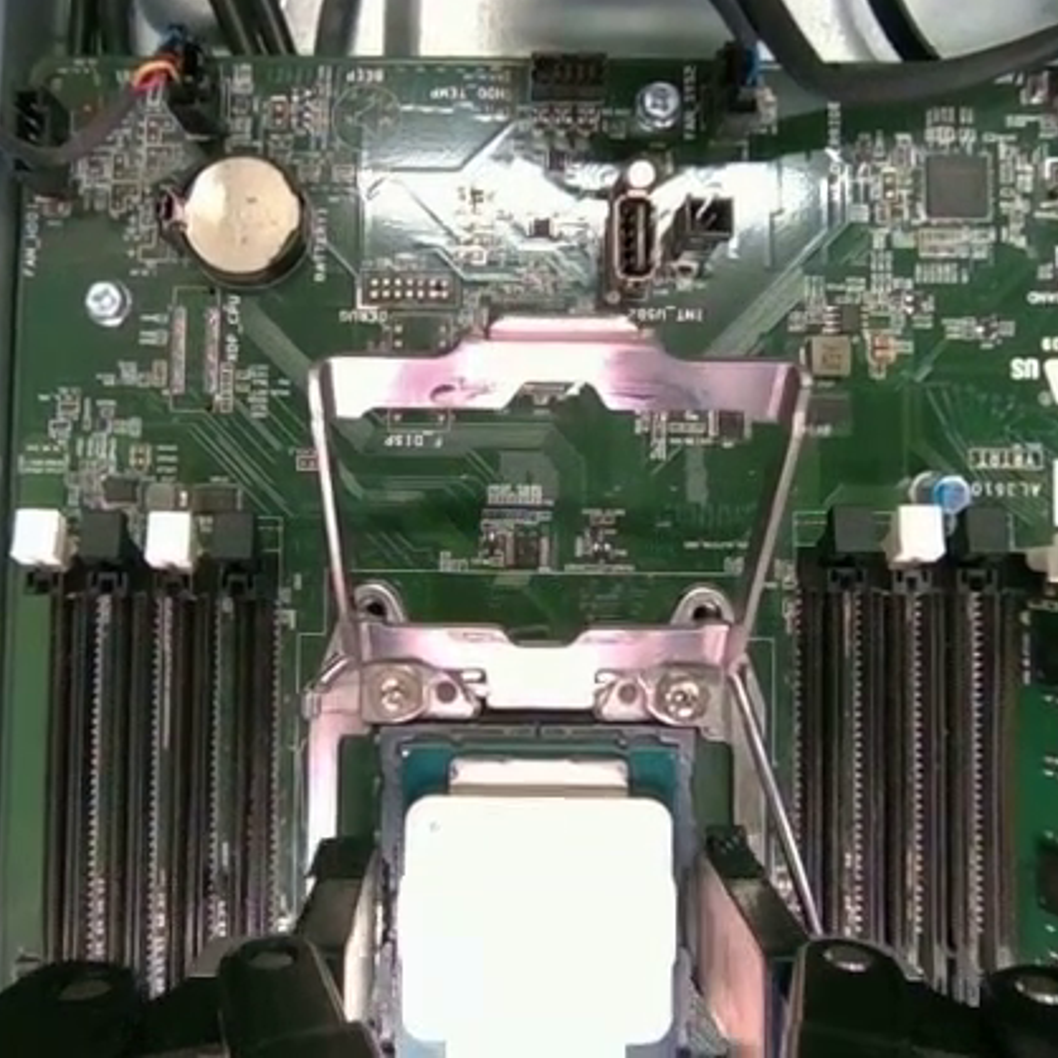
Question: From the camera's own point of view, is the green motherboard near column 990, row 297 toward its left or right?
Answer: right

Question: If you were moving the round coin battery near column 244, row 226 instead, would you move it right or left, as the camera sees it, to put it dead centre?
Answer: right

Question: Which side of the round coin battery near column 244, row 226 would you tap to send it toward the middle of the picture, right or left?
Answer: left

